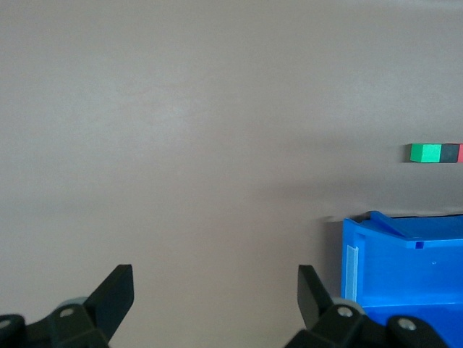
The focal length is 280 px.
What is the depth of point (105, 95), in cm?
55.5
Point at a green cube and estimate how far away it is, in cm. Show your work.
Location: (423, 152)
Edge pixels: (426, 143), (426, 162)
Apparent span = 162 − 143 = 19 px
Real span ≈ 3.6 cm
Depth = focal length × real span / apparent span = 280 × 3.6 / 19 = 53.1 cm
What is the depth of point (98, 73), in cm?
54.8
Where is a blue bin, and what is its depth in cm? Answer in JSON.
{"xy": [402, 262], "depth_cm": 59.7}
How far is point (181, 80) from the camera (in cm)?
54.7
